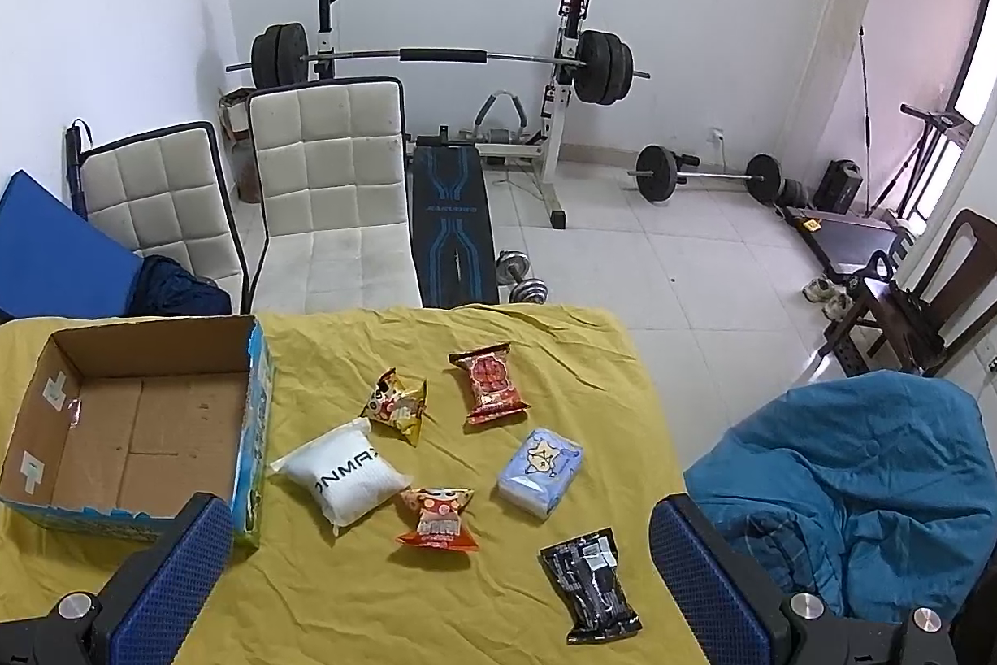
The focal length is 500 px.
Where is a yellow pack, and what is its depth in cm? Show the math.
Pixel: (400, 406)
Opposite edges: (372, 392), (422, 414)
Span in the image = √((422 − 372)² + (414 − 392)²) = 55 px
True span ≈ 6.6 cm
Depth = focal length × true span ÷ span in the image = 500 × 6.6 ÷ 55 = 60.0 cm
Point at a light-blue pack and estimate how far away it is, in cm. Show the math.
Pixel: (540, 471)
Opposite edges: (514, 454), (567, 488)
Span in the image = √((567 − 514)² + (488 − 454)²) = 63 px
True span ≈ 7.1 cm
Depth = focal length × true span ÷ span in the image = 500 × 7.1 ÷ 63 = 56.3 cm
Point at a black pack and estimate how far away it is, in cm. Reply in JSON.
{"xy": [591, 587], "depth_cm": 46.2}
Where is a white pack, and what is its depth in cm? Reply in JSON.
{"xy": [348, 473], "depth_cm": 51.2}
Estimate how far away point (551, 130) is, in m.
2.045
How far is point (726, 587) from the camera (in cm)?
7.7
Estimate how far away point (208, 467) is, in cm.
54.6
